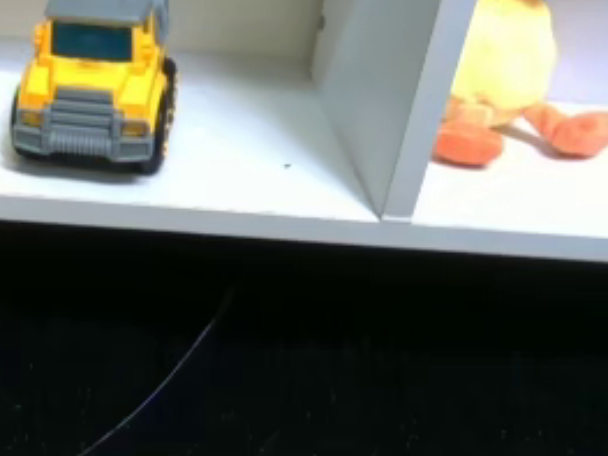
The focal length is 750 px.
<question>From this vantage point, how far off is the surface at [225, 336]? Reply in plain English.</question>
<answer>Roughly 373 mm.</answer>
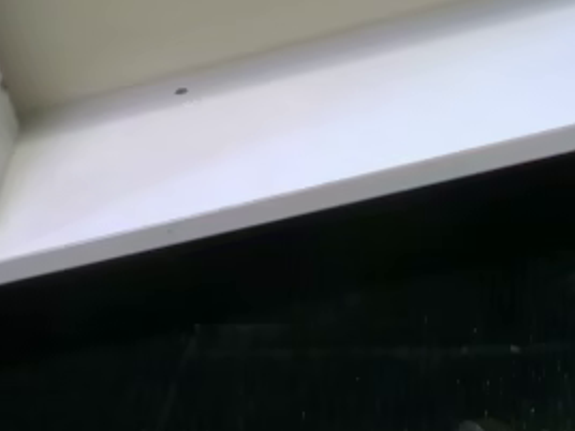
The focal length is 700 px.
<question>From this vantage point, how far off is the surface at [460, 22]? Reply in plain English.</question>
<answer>Roughly 471 mm.</answer>
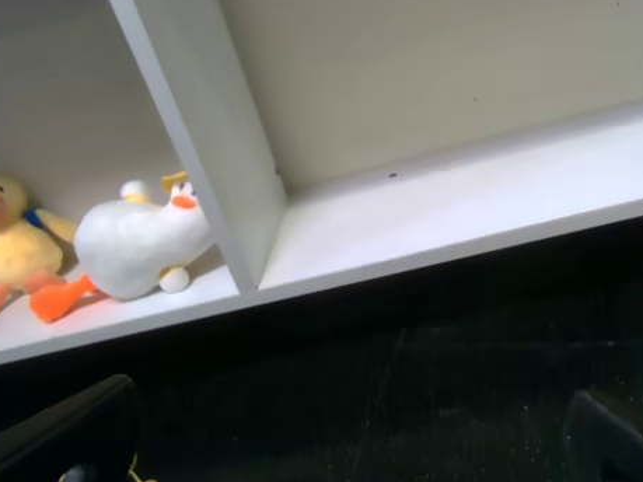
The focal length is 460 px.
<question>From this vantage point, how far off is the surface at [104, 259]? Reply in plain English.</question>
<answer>Roughly 347 mm.</answer>
